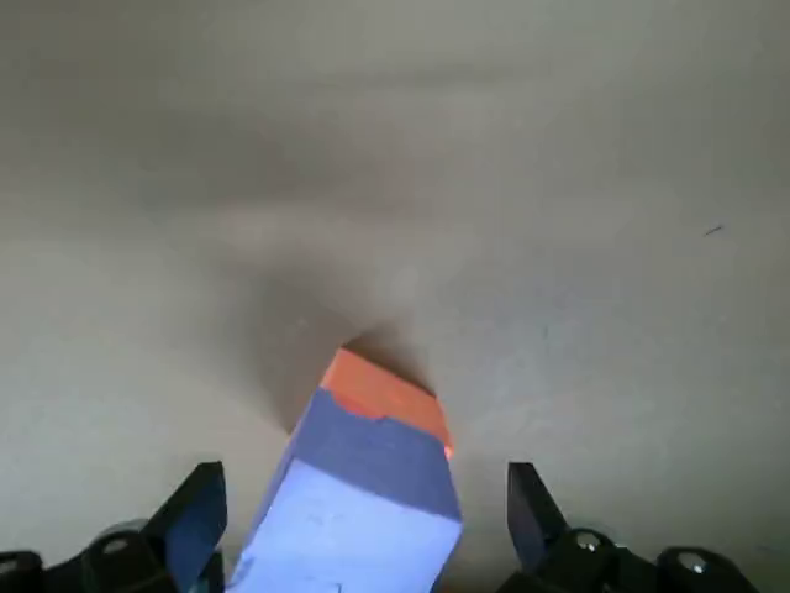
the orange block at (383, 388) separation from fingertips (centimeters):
8
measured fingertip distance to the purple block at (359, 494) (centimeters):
2
